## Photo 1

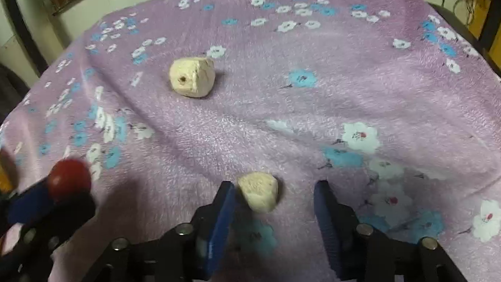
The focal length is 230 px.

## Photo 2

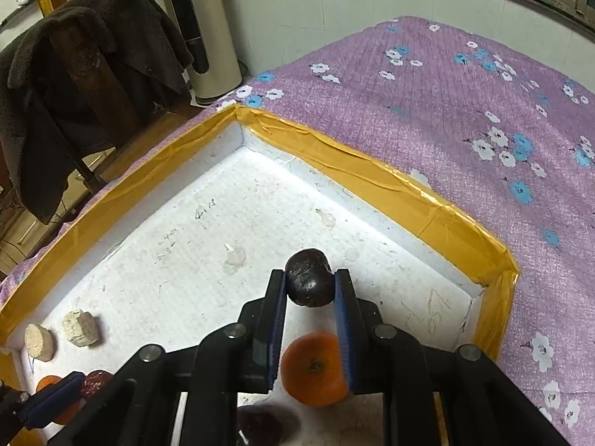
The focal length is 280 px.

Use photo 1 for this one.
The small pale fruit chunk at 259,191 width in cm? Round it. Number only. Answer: 2
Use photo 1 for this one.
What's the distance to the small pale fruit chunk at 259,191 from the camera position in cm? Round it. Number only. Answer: 11
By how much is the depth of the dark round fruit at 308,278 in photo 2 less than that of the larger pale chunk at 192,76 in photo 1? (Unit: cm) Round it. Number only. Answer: 5
